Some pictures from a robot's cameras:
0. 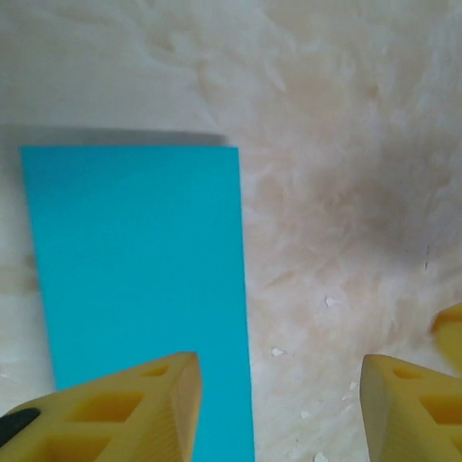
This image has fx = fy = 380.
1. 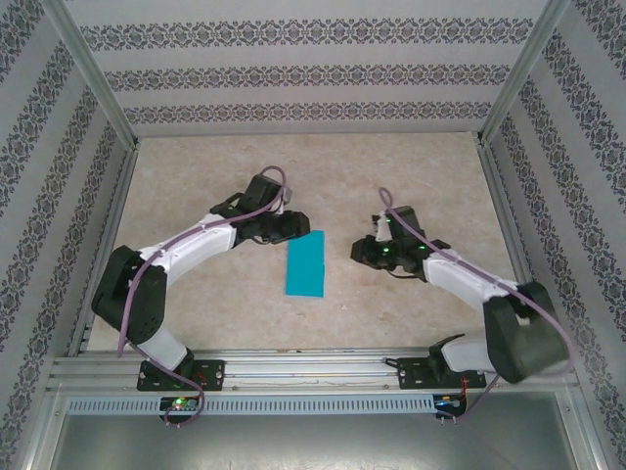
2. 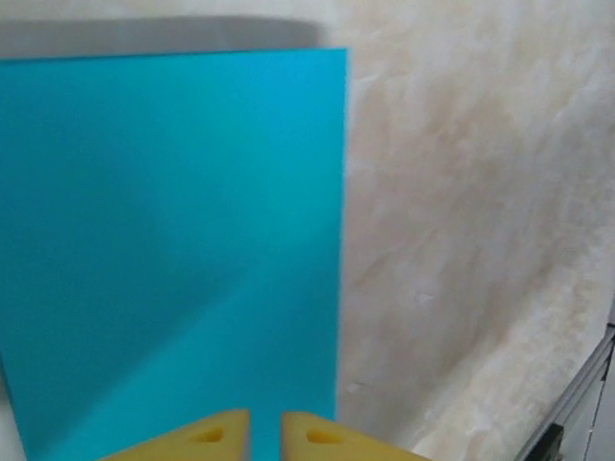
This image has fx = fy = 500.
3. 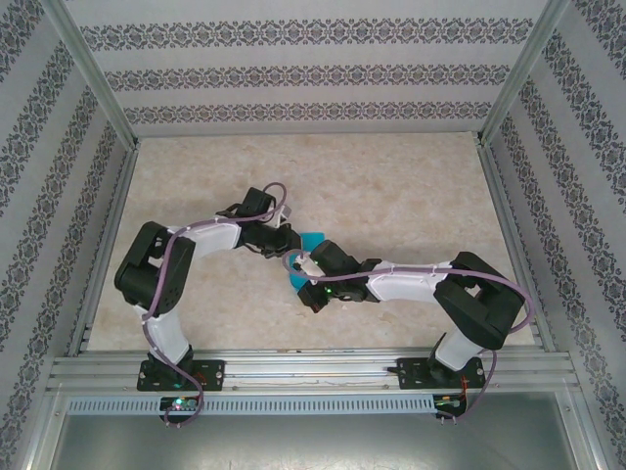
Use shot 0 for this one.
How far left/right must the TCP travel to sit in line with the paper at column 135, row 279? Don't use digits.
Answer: left by seven centimetres
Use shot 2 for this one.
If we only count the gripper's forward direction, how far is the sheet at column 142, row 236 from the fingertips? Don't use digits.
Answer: two centimetres
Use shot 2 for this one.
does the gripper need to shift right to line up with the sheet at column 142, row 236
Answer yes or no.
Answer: no
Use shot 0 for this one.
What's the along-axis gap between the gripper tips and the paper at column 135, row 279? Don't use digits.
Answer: eight centimetres
